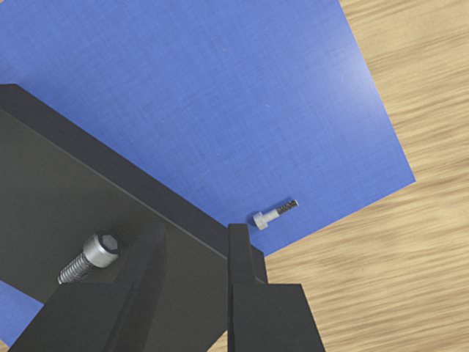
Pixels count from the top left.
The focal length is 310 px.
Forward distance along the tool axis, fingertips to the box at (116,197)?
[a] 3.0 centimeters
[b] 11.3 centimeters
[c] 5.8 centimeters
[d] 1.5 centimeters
[c]

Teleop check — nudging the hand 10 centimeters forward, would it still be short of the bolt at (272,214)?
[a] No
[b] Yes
[a]

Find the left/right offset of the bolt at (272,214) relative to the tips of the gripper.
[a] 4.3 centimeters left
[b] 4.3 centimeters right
[b]

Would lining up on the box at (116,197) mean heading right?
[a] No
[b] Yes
[a]

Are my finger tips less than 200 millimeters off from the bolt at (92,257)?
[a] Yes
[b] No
[a]

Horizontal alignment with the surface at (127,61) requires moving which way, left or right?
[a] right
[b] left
[b]

